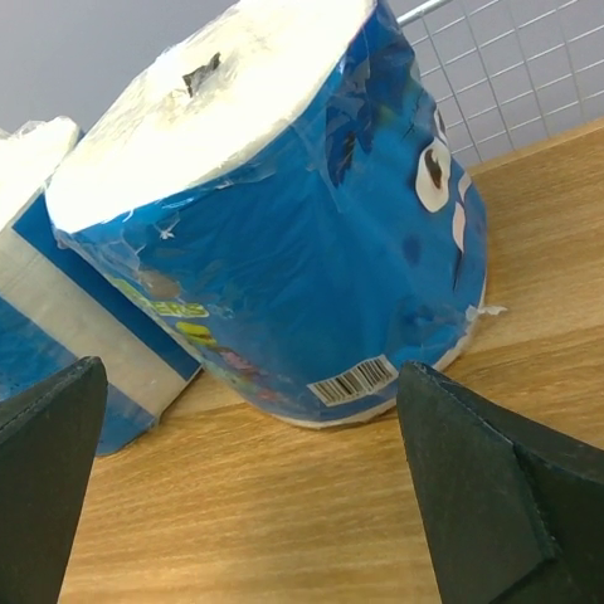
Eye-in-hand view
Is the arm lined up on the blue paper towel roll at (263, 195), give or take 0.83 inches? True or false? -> False
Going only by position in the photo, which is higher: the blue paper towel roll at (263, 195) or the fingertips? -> The blue paper towel roll at (263, 195)
